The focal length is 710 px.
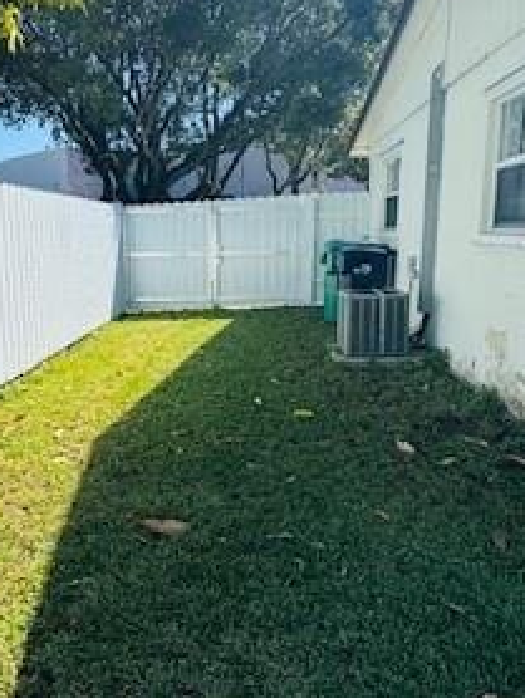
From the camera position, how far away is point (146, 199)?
1934 cm

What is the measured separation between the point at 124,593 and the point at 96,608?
15 centimetres

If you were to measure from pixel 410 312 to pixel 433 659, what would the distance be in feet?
19.2

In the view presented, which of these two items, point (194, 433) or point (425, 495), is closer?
point (425, 495)

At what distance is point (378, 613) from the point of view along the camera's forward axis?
9.21 ft

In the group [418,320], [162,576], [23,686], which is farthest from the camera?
[418,320]

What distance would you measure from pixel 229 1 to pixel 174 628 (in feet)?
50.0

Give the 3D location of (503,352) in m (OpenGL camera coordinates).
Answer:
(1.70, -0.03, -5.44)

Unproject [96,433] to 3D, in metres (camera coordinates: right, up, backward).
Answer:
(-1.22, -0.61, -5.02)

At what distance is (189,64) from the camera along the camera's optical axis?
16855mm

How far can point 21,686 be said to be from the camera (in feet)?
7.59

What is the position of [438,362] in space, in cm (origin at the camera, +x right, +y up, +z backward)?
(164, -14, -716)

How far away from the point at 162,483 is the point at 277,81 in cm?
1528

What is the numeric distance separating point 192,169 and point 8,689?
19043mm

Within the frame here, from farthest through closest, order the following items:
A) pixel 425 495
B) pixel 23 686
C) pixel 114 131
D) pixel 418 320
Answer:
pixel 114 131, pixel 418 320, pixel 425 495, pixel 23 686

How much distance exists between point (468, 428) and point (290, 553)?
2304mm

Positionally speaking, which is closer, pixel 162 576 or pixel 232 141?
pixel 162 576

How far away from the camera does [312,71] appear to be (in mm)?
17334

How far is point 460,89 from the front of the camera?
21.5 feet

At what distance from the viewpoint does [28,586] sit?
2.94 m

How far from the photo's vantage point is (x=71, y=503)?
3788 millimetres

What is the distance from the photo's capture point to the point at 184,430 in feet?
16.5

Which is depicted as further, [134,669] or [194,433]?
[194,433]
